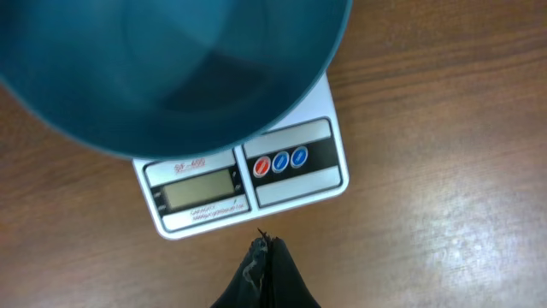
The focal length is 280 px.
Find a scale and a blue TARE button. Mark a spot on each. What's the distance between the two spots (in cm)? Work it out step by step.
Scale: at (282, 172), depth ≈ 21.1 cm
Blue TARE button: at (299, 157), depth ≈ 20.9 cm
Offset across the image ≈ 1.7 cm
Depth offset = 21.1 − 20.9 = 0.2 cm
Distance = √(offset across the image² + depth offset²) = √(1.7² + 0.2²) = 1.7 cm
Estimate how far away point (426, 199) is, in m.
0.236
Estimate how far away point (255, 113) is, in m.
0.157
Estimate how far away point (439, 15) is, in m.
0.227
